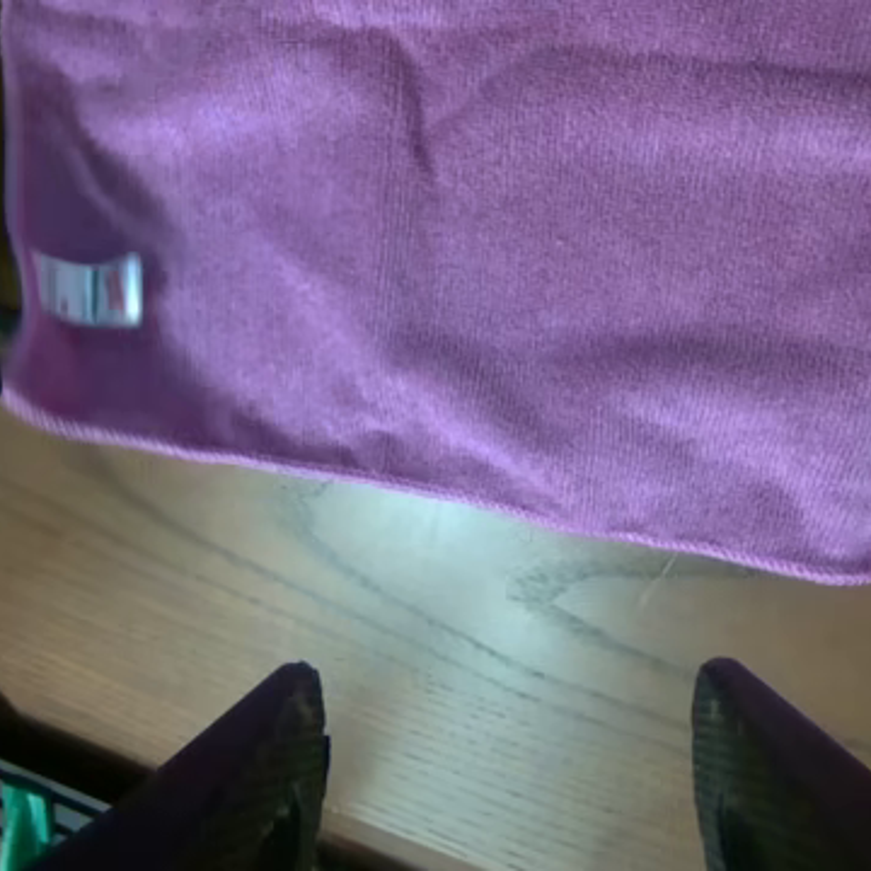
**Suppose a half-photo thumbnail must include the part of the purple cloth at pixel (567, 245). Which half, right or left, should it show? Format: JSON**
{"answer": "right"}

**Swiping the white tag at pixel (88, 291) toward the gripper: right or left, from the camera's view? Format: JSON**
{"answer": "right"}

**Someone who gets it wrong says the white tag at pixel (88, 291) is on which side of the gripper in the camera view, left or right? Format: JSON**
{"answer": "right"}

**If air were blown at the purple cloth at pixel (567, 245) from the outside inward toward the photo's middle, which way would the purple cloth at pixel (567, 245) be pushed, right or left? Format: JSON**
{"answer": "left"}

